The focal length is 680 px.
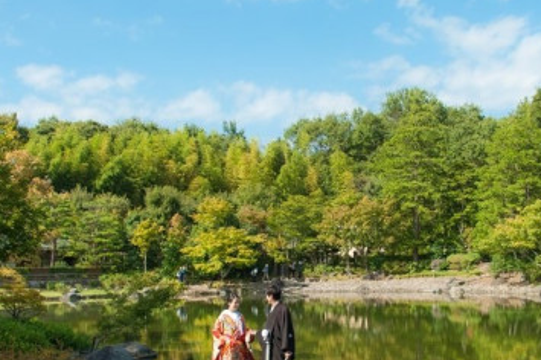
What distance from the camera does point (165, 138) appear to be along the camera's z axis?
167 ft

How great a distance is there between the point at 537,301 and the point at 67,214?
23468 millimetres

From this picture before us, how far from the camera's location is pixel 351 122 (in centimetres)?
5939

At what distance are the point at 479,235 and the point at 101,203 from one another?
20.0 meters

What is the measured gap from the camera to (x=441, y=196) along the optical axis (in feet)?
122

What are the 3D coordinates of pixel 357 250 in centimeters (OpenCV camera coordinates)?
(482, 392, 3701)

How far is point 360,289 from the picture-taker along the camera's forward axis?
32241 millimetres

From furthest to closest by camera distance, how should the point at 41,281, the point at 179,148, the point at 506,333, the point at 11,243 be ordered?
the point at 179,148
the point at 41,281
the point at 506,333
the point at 11,243

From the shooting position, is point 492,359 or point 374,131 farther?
point 374,131

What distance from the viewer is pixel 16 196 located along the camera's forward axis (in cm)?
944

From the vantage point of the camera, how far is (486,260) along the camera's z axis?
34.1m

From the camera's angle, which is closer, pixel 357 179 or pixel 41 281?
pixel 41 281

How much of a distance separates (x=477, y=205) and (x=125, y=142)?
88.4 feet

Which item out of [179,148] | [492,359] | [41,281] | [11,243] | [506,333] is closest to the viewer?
[11,243]

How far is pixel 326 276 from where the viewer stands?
3576 cm

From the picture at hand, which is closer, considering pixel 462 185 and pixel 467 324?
pixel 467 324

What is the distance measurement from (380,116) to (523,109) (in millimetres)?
15934

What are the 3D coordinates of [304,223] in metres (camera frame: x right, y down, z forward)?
(1.84, 2.35, 36.46)

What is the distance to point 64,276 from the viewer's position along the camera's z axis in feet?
106

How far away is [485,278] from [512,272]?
1.31 meters

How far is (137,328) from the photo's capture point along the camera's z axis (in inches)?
502

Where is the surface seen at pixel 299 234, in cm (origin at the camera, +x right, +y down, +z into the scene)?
(161, 295, 3676)

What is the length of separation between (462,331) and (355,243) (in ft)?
63.6
